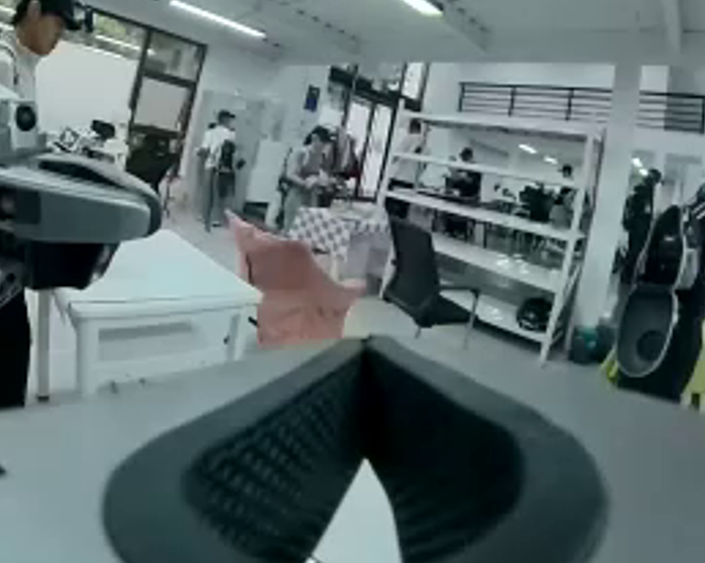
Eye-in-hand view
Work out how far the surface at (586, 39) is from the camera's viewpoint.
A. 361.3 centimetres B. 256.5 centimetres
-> B. 256.5 centimetres
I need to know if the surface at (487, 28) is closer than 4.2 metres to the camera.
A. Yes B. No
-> A. Yes
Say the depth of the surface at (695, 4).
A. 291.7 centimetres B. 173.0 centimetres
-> B. 173.0 centimetres
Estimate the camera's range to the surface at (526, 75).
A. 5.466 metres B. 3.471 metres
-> B. 3.471 metres
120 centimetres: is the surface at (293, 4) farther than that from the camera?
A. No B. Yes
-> B. Yes
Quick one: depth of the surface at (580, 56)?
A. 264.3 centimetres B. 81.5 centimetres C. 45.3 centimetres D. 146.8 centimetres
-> A. 264.3 centimetres
